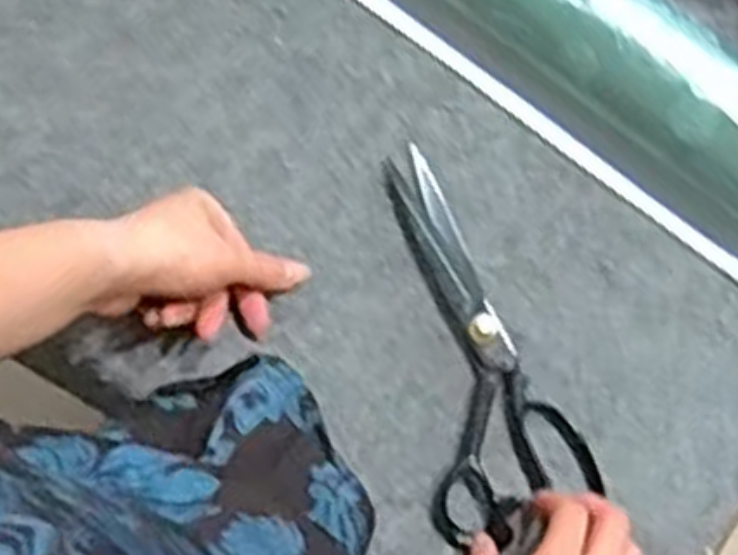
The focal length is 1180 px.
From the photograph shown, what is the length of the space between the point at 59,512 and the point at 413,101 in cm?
46.5

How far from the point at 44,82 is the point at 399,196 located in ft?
0.741

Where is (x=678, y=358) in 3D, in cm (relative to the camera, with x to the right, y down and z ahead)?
(18.6, 4.9, 70.1)

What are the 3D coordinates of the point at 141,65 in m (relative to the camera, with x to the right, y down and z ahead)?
(-0.138, -0.129, 0.723)

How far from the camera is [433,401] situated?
702mm

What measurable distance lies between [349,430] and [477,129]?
0.647ft

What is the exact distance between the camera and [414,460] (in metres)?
0.696

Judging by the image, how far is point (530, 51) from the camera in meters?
0.675

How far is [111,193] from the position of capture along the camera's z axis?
718 mm

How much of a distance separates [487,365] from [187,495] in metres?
0.280

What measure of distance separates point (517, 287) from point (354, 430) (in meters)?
0.130

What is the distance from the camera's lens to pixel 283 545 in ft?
1.497

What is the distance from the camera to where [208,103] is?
2.363 feet

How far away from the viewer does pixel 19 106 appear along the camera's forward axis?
723 mm

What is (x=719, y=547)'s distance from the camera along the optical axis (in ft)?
2.261

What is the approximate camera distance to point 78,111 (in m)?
0.724

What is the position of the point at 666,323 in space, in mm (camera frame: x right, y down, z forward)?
(180, 28, 704)

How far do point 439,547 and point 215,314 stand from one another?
0.607 ft
